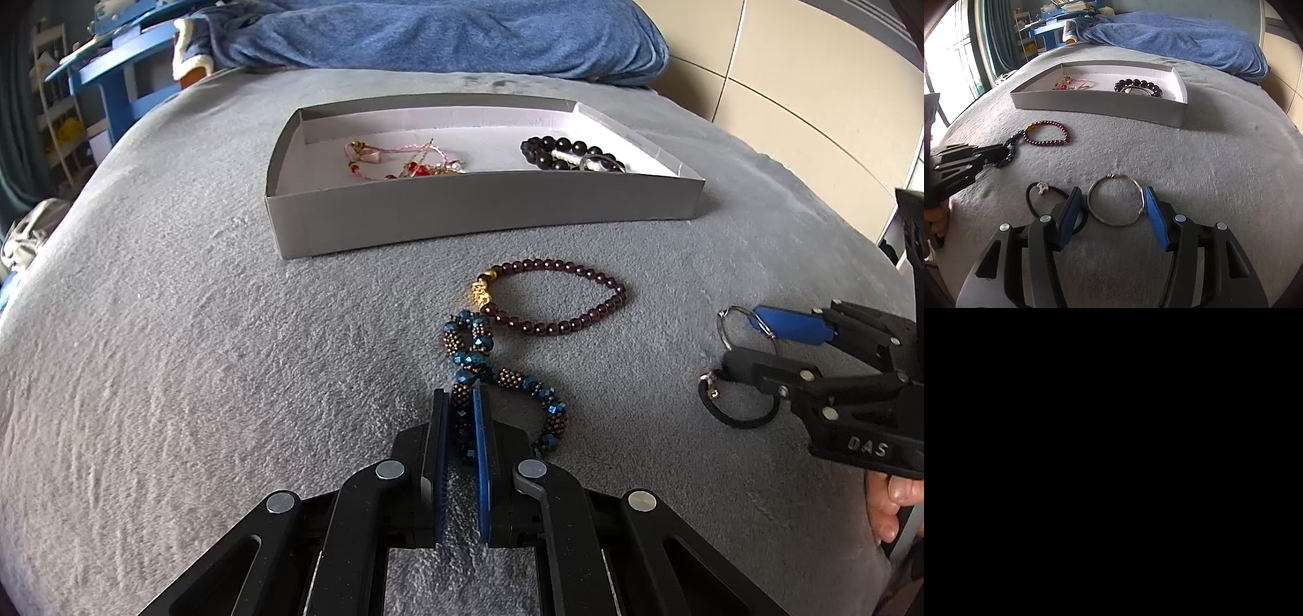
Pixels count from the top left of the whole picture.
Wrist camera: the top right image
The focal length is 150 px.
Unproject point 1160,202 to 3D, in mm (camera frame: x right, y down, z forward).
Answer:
(33, 32, 92)

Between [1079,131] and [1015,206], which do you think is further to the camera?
[1079,131]

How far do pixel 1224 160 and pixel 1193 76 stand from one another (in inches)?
13.63

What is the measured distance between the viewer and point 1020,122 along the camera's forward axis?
202 millimetres

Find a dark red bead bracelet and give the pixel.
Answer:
(1047,136)

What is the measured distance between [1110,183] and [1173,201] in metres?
0.056

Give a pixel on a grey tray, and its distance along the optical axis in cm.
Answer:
(1099,106), 18.2 cm

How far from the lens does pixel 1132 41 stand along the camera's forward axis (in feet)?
2.218

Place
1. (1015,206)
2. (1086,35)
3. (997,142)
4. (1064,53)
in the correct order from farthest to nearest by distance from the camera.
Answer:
(1086,35)
(1064,53)
(997,142)
(1015,206)

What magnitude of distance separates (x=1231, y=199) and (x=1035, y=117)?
28.1cm

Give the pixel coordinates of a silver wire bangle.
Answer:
[1116,199]

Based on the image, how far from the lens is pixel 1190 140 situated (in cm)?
15.8

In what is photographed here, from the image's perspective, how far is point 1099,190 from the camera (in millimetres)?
121

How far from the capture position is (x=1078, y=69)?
0.324 metres

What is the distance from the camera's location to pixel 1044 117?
0.666ft

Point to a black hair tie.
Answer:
[1047, 197]

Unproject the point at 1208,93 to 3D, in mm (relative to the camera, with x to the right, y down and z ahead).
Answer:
(230, -148, 268)

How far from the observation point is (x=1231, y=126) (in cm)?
18.1

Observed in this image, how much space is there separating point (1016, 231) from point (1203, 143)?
202 millimetres

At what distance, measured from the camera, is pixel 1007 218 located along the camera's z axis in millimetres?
99

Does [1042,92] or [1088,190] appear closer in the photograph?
[1088,190]
